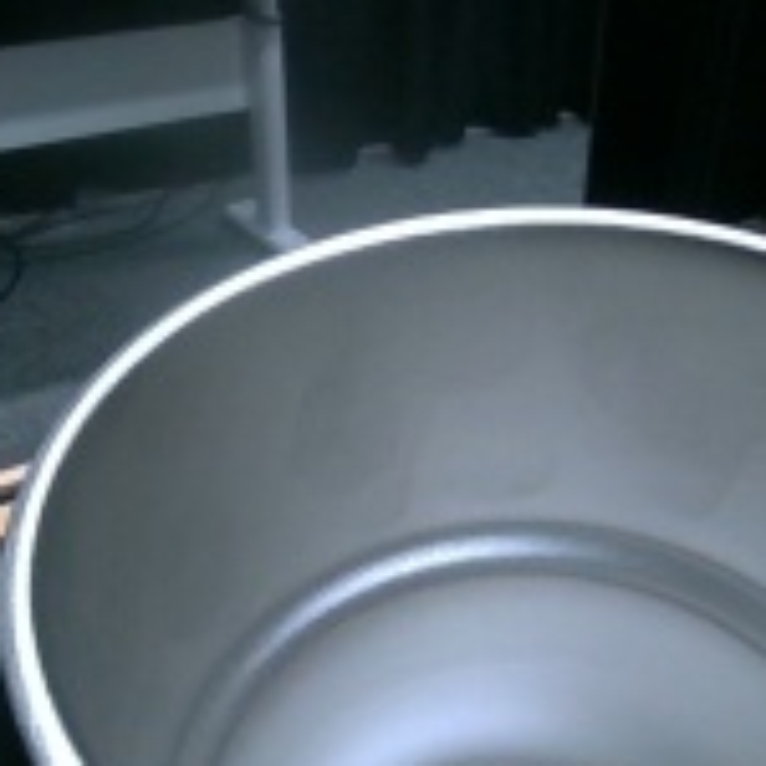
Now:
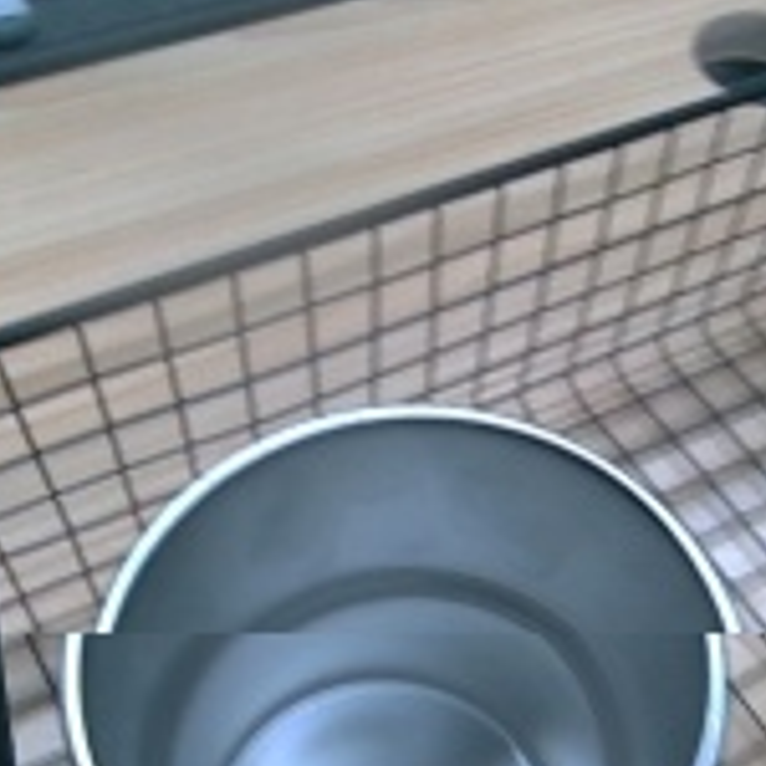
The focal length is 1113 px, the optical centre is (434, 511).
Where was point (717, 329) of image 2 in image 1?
hidden
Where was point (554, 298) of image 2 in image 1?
hidden
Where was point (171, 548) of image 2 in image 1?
moved
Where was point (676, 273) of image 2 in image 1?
hidden
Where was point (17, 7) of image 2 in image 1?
out of view
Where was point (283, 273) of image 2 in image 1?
hidden
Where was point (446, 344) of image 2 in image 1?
hidden
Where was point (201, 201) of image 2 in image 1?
hidden
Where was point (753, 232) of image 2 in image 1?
hidden
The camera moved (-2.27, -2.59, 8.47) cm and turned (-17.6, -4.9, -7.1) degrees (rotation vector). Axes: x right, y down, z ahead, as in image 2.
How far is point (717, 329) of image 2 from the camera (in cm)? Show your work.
In image 1: hidden, so can't triangulate
Depth by eye ≈ 27.9 cm
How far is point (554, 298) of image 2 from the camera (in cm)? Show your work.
In image 1: hidden, so can't triangulate
Depth by eye ≈ 28.0 cm
